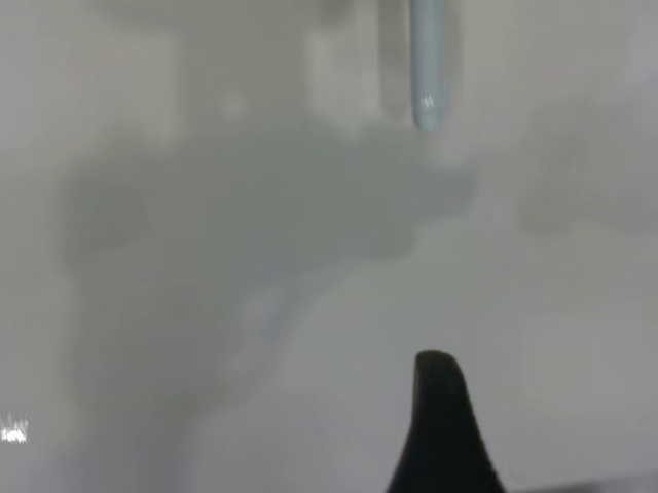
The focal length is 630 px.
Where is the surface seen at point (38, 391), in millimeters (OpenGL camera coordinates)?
(-127, -59, -273)

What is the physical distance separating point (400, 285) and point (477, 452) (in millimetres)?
192

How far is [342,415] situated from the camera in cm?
29.8

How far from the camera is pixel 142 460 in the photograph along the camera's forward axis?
0.953ft

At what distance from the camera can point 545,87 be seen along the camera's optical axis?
265mm

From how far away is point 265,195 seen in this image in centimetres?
26.1

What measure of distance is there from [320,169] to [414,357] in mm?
100

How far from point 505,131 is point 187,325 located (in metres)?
0.159

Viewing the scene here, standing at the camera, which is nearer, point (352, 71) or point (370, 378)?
point (352, 71)

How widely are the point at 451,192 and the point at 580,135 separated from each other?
0.060 meters

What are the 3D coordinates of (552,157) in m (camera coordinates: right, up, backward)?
(0.094, 0.042, -0.274)

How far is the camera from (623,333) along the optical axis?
306mm

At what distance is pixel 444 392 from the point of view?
0.345 ft

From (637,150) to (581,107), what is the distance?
0.034 metres

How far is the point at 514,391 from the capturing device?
307mm

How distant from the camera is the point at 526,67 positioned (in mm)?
261

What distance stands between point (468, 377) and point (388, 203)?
3.76 inches

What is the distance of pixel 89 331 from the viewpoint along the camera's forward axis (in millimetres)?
268

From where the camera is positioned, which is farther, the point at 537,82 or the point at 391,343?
the point at 391,343

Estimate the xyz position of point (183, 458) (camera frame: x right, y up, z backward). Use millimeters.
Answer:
(-70, -95, -293)

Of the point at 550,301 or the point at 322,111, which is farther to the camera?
the point at 550,301
